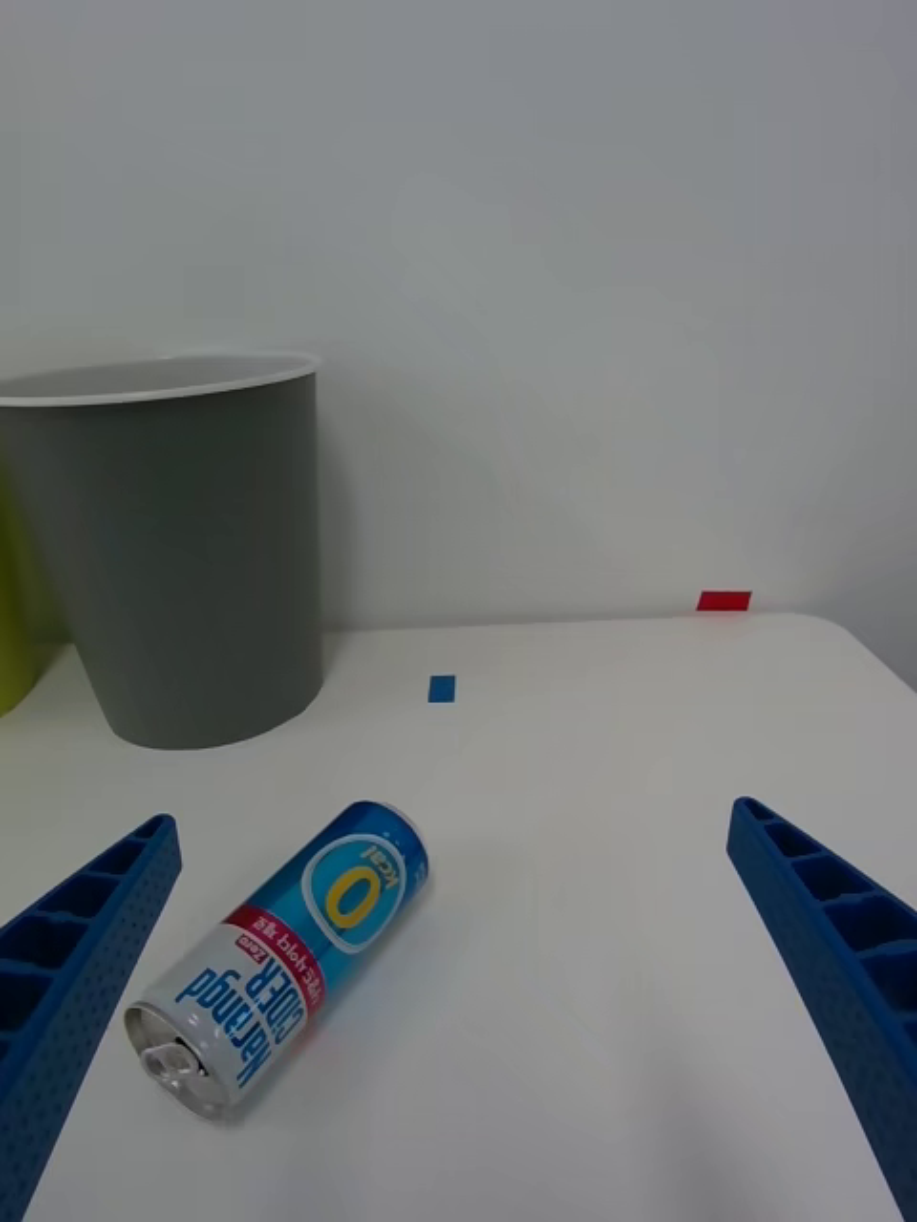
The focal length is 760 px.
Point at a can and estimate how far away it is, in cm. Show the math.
Position in the image: (287, 965)
Edge pixels: (237, 907), (332, 1002)
Apparent size = sqrt((332 - 237)^2 + (1002 - 907)^2) = 134 px
Real size ≈ 5.5 cm
Depth = focal length * real size / apparent size = 760 * 5.5 / 134 = 31.2 cm
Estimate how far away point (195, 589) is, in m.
0.44
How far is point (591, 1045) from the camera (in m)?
0.30
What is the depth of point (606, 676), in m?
0.56
